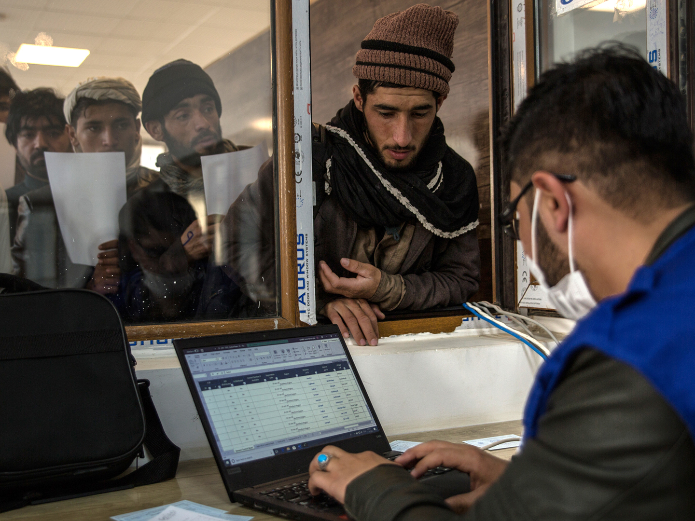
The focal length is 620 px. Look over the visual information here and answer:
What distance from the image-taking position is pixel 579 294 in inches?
29.8

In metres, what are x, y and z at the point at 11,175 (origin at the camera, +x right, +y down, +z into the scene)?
(-0.75, -0.19, 1.40)

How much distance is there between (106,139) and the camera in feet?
4.89

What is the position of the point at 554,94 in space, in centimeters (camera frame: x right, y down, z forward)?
(23, -19, 71)

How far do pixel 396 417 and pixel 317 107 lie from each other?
213 centimetres

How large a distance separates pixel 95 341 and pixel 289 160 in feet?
2.11

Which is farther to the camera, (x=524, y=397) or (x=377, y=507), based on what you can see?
(x=524, y=397)

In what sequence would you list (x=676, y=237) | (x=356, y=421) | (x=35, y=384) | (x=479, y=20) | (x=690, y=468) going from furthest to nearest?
(x=479, y=20)
(x=356, y=421)
(x=35, y=384)
(x=676, y=237)
(x=690, y=468)

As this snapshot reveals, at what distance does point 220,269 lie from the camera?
1506 mm

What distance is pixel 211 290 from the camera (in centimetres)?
149

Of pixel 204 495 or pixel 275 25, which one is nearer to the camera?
pixel 204 495

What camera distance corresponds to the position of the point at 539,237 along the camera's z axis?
0.75 metres

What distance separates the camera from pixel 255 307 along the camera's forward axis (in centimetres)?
148

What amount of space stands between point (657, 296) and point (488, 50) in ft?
4.83

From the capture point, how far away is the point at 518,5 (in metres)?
1.78

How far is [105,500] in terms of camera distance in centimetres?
93

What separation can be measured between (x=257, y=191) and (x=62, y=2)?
60 centimetres

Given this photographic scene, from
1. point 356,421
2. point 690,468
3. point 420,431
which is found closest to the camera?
point 690,468

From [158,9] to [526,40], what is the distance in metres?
0.99

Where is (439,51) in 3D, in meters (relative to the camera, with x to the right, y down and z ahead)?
(0.27, -0.60, 1.80)

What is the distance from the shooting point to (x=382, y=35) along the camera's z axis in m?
1.81

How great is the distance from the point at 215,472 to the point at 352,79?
2183mm
